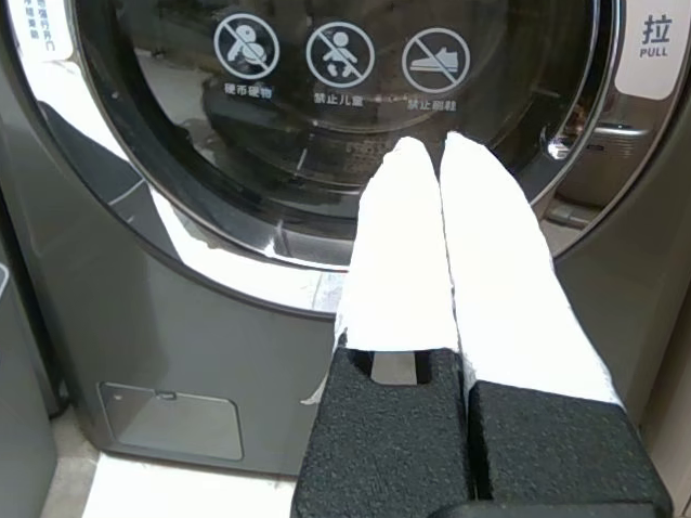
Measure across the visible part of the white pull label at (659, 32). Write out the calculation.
Real size ≈ 4.9 cm
Edges: (625, 28), (688, 37)
Apparent size = sqrt((688 - 625)^2 + (37 - 28)^2) = 64 px
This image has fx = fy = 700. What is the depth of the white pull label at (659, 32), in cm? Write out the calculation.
Distance from the camera = focal length * real size / apparent size = 700 * 4.9 / 64 = 53.6 cm
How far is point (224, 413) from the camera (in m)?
0.802
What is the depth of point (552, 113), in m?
0.574
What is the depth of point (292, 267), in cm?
65.0
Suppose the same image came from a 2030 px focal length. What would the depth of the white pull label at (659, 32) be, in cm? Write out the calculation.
Distance from the camera = focal length * real size / apparent size = 2030 * 4.9 / 64 = 155.4 cm
